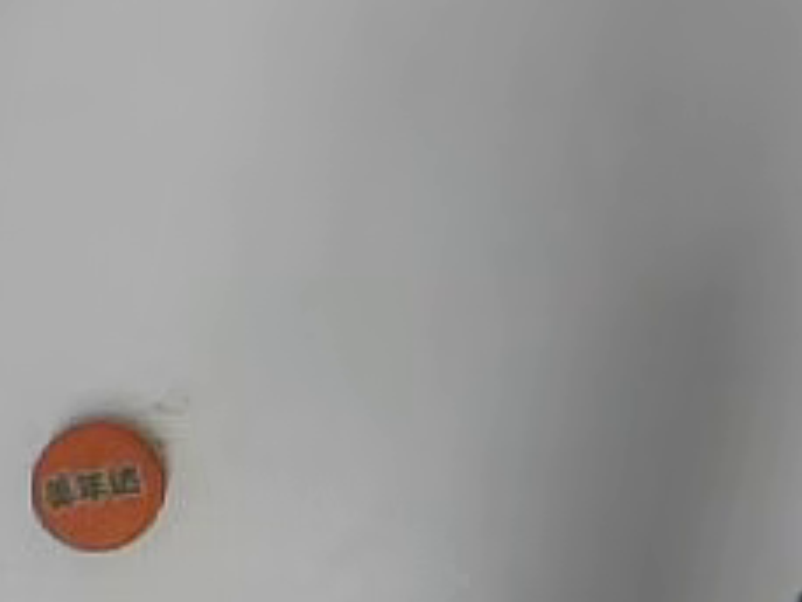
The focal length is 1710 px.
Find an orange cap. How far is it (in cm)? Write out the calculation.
Location: (99, 481)
Edge pixels: (53, 532), (147, 438)
Size in pixels = sqrt((147 - 53)**2 + (532 - 438)**2) = 133 px
Actual size ~ 3.0 cm
Depth = focal length * actual size / size in pixels = 1710 * 3.0 / 133 = 38.6 cm
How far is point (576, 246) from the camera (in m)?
0.391
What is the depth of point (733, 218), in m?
0.392
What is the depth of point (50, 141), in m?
0.386
